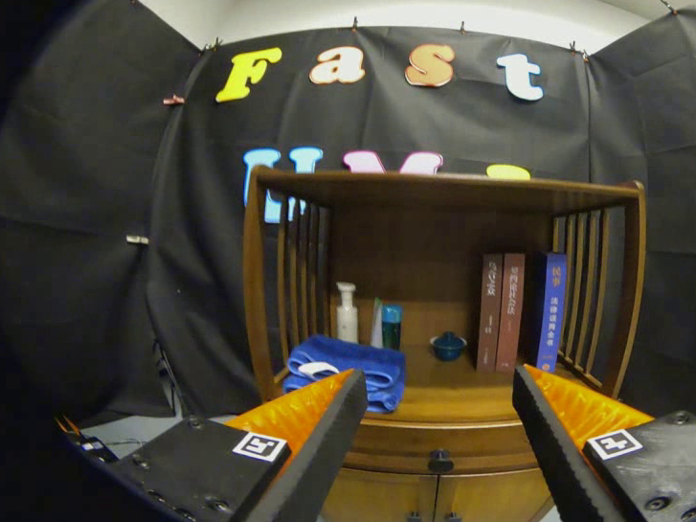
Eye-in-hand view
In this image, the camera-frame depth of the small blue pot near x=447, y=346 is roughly 0.578 metres.
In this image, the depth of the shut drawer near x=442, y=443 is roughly 0.370 metres.
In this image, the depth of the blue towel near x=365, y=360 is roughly 0.487 metres.
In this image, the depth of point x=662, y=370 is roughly 0.521 metres.
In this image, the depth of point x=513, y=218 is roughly 0.631 metres.
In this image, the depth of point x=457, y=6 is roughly 0.964 metres.
